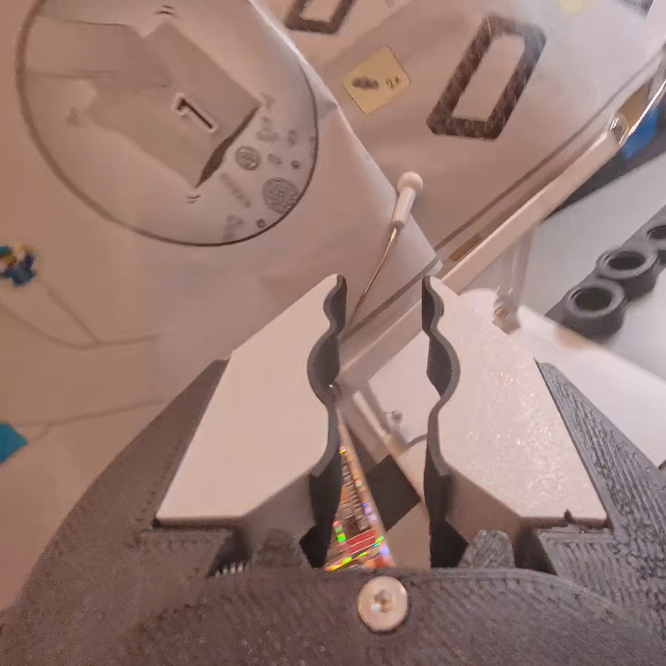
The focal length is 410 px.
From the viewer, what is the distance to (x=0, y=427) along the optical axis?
0.450 ft

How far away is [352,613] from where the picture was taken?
2.00 inches

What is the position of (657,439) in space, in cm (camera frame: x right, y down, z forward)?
(19.6, 6.3, 22.5)

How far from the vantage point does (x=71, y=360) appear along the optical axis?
0.14 meters

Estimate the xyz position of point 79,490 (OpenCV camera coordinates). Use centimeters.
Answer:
(-7.4, 4.7, 13.9)

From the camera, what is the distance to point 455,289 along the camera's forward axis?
171 millimetres

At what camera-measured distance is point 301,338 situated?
104mm

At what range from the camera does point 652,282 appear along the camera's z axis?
29.2cm

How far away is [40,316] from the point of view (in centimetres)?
13.2

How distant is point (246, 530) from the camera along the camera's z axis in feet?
0.22

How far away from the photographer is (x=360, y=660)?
4.7 centimetres

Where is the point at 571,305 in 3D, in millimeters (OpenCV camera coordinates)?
(191, -23, 302)
